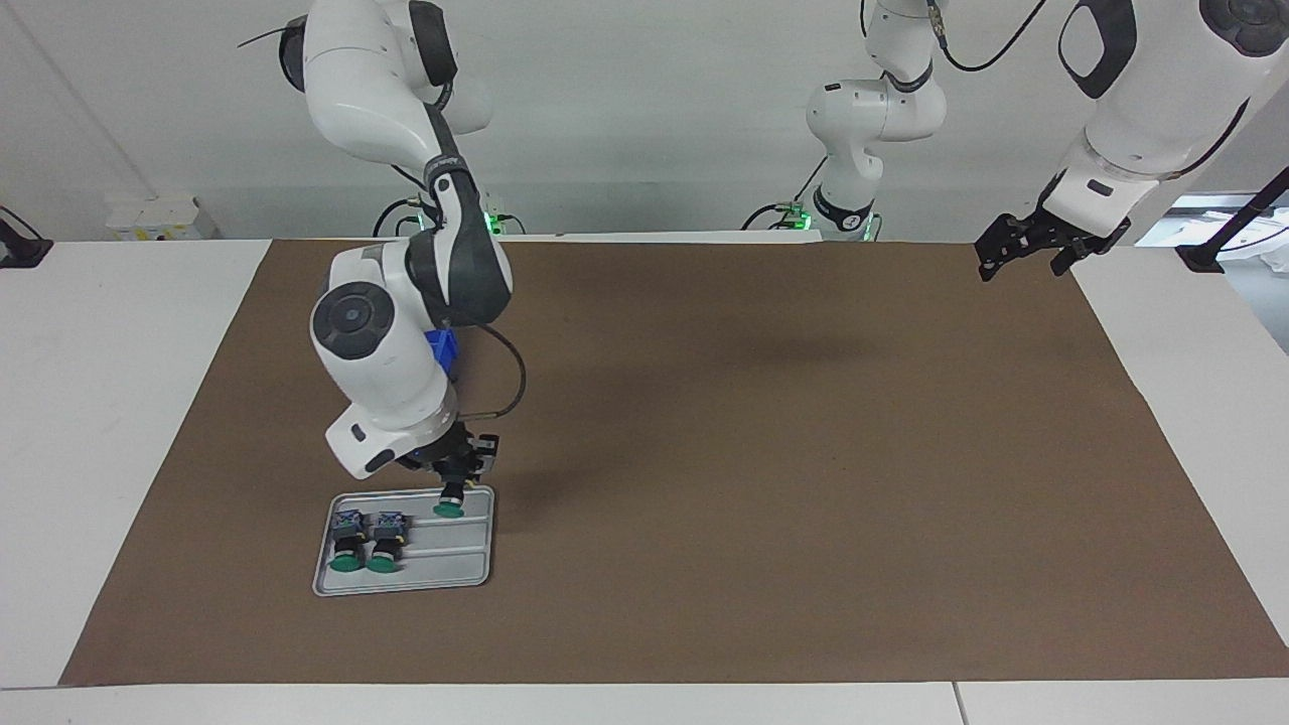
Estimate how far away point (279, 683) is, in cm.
77.4
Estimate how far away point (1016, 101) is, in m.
1.716
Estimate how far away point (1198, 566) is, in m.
0.889
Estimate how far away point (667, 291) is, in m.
1.171
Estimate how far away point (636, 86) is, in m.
1.628
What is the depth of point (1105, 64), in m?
0.549
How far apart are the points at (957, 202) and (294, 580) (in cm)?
205.7
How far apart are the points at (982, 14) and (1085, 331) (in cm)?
87.4
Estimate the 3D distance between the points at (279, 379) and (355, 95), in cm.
59.1
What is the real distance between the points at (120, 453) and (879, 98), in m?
1.375
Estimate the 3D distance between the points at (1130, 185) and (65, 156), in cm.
238.3
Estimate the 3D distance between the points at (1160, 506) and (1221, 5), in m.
0.766
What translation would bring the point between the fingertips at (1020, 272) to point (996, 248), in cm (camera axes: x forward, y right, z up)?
-7.0, -7.0, 1.7
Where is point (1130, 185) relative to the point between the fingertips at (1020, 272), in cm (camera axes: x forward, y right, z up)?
-20.0, -2.1, 5.0
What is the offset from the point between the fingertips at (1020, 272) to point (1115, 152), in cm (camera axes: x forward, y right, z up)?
-20.7, -4.0, 7.9
